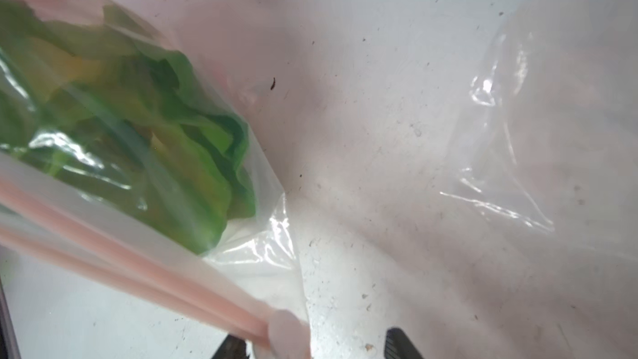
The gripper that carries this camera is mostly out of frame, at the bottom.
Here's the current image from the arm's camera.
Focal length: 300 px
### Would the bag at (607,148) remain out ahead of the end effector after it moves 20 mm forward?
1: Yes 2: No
1

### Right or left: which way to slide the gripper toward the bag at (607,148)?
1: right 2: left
1

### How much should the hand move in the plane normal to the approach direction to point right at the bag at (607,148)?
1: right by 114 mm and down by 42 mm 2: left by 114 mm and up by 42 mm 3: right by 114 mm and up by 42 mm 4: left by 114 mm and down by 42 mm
3

